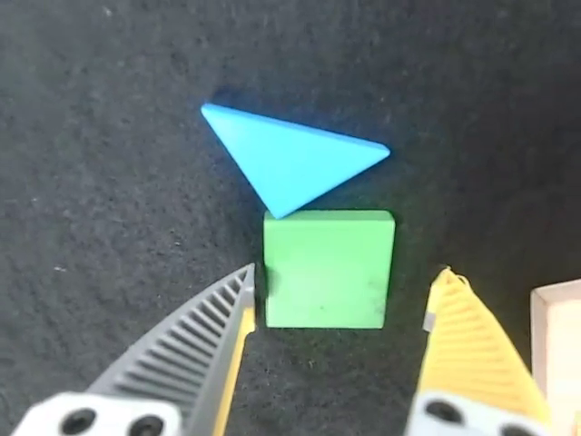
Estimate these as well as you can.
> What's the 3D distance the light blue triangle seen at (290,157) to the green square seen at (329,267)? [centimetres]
3.3 centimeters
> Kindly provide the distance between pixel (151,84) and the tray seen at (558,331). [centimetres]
12.6 centimeters
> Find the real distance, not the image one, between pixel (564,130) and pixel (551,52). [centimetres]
1.8 centimeters
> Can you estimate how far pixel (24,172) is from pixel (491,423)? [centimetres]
11.4 centimeters
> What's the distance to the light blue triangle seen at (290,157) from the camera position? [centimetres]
10.0 centimeters
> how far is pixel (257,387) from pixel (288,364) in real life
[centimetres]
1.4 centimeters
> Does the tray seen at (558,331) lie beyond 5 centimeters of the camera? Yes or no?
yes
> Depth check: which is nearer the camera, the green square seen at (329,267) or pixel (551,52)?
pixel (551,52)
